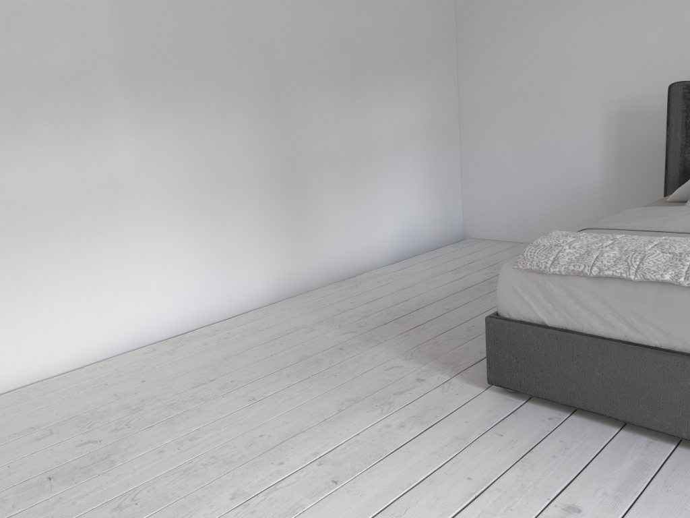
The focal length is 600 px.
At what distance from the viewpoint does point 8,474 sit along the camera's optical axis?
80.9 inches

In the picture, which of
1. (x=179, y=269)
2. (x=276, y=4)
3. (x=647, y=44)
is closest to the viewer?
(x=179, y=269)

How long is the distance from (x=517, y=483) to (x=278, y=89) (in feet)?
9.11

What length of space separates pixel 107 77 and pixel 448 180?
2.98 m

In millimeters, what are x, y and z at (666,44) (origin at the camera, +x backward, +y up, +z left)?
(-3922, 1390, -2107)

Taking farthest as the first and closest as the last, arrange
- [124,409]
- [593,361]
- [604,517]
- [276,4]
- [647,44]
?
[647,44] > [276,4] > [124,409] > [593,361] > [604,517]

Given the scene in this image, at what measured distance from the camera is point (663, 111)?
401cm

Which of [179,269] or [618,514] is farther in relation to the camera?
[179,269]

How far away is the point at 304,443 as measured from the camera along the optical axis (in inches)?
82.4

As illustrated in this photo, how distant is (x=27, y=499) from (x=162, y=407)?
0.64 m

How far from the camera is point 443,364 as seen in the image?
2.66 meters

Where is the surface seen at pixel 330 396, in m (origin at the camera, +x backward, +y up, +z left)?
(-2.45, -0.57, 0.06)

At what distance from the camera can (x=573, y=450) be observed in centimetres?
193

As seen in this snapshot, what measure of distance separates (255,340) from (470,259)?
6.65 feet

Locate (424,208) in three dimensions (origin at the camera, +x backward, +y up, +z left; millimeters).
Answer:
(-4928, 402, -659)

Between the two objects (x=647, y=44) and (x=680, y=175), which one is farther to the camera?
(x=647, y=44)

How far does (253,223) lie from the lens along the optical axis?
3.71 metres

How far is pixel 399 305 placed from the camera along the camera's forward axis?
357 cm

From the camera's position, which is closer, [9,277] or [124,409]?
[124,409]

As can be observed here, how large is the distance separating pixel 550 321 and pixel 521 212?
294 cm

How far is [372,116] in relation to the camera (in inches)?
172

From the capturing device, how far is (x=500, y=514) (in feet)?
5.42

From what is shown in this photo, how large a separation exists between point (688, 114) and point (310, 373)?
8.72ft
